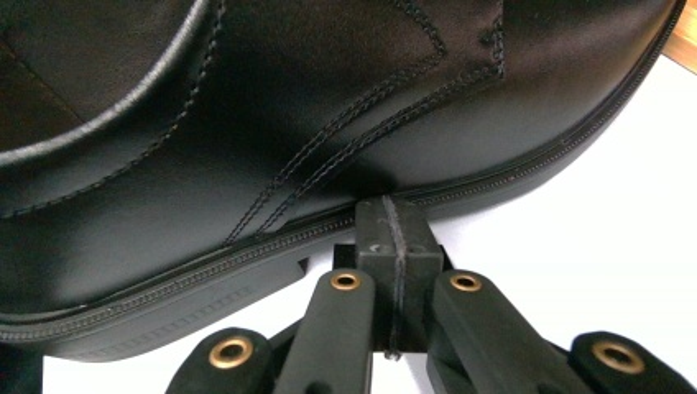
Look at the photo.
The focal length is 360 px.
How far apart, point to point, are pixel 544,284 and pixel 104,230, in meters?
0.133 meters
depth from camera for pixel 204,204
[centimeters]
10.0 centimeters
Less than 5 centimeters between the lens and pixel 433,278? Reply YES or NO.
NO
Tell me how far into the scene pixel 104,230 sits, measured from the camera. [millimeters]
93 millimeters
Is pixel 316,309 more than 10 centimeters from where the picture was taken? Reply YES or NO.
NO
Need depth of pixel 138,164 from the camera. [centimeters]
8.3 centimeters
